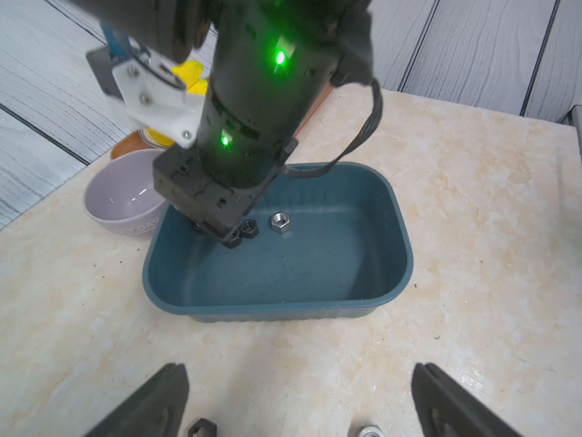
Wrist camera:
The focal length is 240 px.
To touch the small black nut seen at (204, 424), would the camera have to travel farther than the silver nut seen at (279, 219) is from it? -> no
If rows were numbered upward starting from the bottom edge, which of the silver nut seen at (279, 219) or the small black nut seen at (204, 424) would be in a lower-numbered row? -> the small black nut
